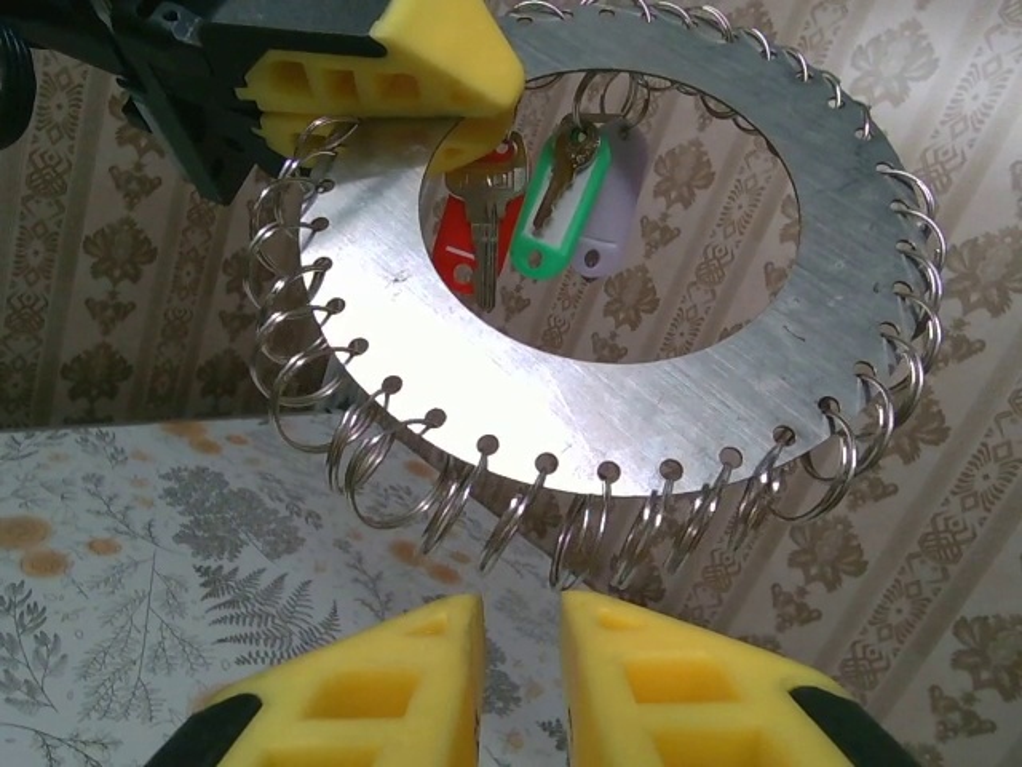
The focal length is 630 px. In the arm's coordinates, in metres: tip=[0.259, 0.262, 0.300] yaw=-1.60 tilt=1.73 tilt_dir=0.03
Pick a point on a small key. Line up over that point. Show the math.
Small key: pixel (577, 143)
Spot straight below the gripper: below the picture
Error right in the picture ~ -0.010 m
Error up in the picture ~ 0.114 m
Picture right, in the arm's axes = (cos(yaw), sin(yaw)) = (cos(-1.60), sin(-1.60)) = (-0.029, -1.000)
Picture up, in the arm's axes = (-sin(yaw), cos(yaw)) = (1.000, -0.029)
Move = error right * picture right + error up * picture up = -0.010 * (-0.029, -1.000) + 0.114 * (1.000, -0.029) = (0.114, 0.007) m
New position = tip + move = (0.259, 0.262) + (0.114, 0.007) = (0.373, 0.269) m
Distance to move = sqrt(0.114**2 + 0.007**2) = 0.114 m
Already lined up (within 0.02 m)? 0.114 >= 0.02, so no
